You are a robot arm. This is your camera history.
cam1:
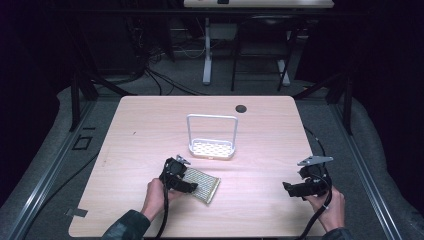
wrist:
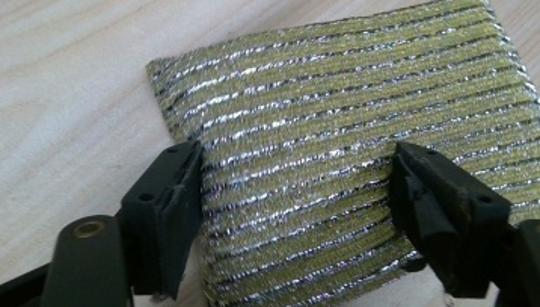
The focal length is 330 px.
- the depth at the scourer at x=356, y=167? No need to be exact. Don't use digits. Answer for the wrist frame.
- nine centimetres
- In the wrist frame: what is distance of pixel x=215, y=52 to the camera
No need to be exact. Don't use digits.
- eleven centimetres
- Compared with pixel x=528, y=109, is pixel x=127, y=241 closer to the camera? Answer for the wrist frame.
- yes
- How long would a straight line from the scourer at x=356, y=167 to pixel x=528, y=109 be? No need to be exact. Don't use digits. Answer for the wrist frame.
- eight centimetres
